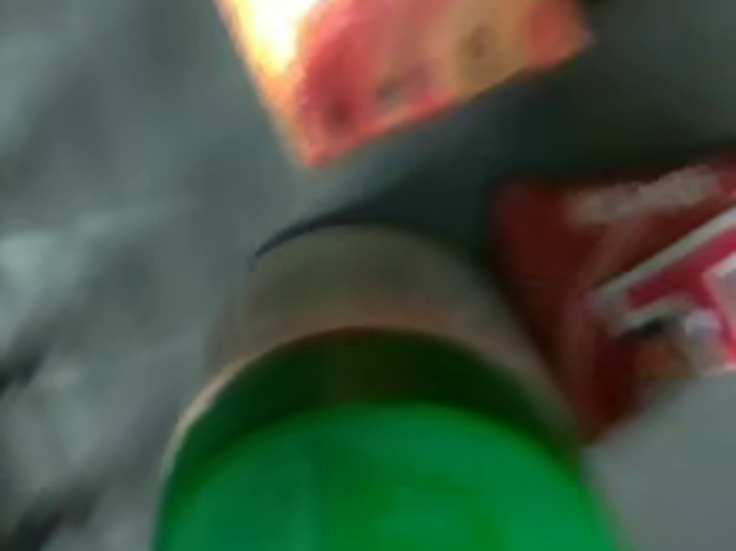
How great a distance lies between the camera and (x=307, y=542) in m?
0.153

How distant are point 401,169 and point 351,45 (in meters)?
0.042

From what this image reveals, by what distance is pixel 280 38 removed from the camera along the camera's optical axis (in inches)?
7.19

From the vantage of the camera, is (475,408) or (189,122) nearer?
(475,408)

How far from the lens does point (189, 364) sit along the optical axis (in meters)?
0.231

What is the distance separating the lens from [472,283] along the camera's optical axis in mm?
210

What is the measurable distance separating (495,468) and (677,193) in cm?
8.1

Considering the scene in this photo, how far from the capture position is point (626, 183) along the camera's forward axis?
8.35 inches

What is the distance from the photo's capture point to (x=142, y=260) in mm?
223

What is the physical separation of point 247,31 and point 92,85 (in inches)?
1.77

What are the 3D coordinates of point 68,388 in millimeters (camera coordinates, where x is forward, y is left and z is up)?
(231, 65, -24)

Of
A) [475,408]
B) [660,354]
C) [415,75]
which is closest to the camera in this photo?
[475,408]

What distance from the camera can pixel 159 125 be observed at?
21.5 centimetres

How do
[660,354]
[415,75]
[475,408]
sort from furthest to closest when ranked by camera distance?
[660,354]
[415,75]
[475,408]

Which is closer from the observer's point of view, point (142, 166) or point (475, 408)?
point (475, 408)

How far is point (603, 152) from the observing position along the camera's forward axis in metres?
0.221

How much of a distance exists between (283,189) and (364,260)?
29 millimetres

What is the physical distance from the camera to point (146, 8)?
207mm

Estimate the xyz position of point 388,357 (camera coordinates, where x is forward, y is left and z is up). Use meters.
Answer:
(0.157, -0.002, -0.011)

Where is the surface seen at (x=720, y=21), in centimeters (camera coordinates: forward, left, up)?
(21.4, -6.3, 4.7)

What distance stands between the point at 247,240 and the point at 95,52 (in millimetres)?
49

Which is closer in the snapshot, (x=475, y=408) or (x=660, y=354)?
(x=475, y=408)

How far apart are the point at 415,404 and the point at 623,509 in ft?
0.357
